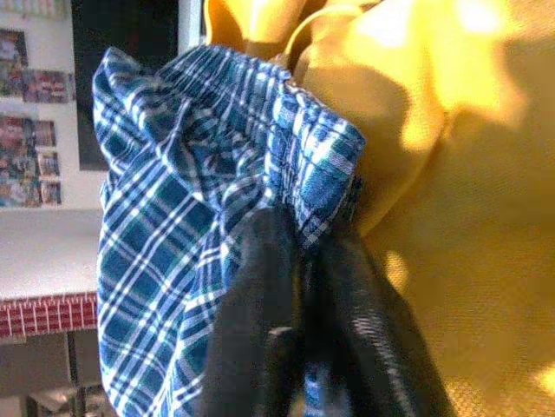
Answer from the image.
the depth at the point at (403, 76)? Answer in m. 0.093 meters
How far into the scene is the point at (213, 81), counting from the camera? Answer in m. 0.147 meters
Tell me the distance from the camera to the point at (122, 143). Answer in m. 0.149 meters
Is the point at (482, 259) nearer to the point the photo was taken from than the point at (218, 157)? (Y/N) Y
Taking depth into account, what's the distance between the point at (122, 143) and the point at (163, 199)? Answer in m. 0.042 meters
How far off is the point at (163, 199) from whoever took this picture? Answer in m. 0.126 meters
